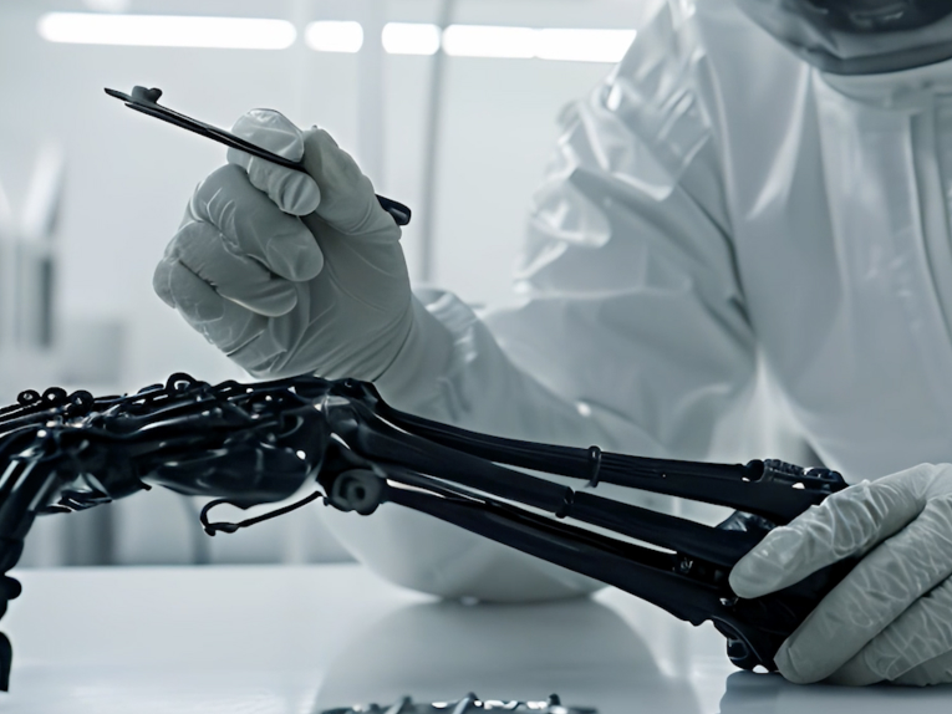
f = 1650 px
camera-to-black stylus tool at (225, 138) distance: 835 mm
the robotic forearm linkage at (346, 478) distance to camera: 741 mm
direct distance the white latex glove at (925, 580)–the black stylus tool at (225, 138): 408 mm
